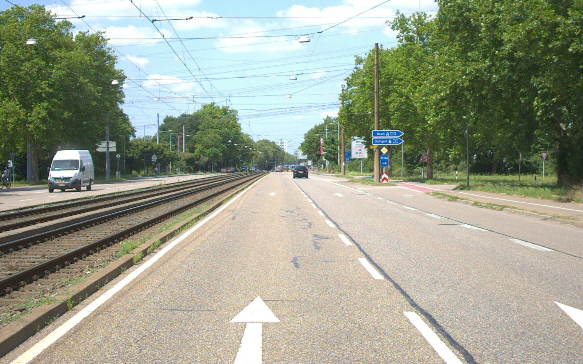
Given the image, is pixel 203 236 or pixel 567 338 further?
pixel 203 236

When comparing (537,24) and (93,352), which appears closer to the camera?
(93,352)

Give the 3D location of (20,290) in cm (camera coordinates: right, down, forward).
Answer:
(-321, 133, 1243)

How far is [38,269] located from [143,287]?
126 inches

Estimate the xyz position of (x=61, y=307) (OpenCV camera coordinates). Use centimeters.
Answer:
(-225, 127, 1029)

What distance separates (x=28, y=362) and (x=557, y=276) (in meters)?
8.96

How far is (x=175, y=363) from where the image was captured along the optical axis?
26.6 feet

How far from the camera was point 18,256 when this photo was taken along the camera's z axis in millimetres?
17599

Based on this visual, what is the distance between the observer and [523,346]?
9.05 metres

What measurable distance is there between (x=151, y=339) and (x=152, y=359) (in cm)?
91

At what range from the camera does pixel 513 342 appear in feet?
30.4

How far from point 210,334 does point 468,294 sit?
14.4ft

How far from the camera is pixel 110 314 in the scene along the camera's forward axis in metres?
10.6

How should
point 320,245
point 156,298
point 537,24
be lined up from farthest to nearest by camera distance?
point 537,24, point 320,245, point 156,298

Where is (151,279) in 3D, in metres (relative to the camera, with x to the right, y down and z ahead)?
(-1.82, 1.33, 13.68)

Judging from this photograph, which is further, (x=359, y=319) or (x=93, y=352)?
(x=359, y=319)

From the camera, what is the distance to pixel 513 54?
4376cm

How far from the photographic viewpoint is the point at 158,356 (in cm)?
839

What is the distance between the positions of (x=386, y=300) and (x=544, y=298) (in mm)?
1902

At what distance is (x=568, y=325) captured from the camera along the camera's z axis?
10262 millimetres

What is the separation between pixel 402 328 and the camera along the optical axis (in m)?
9.93

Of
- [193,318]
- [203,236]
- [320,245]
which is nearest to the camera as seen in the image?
[193,318]

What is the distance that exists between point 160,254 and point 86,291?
564cm
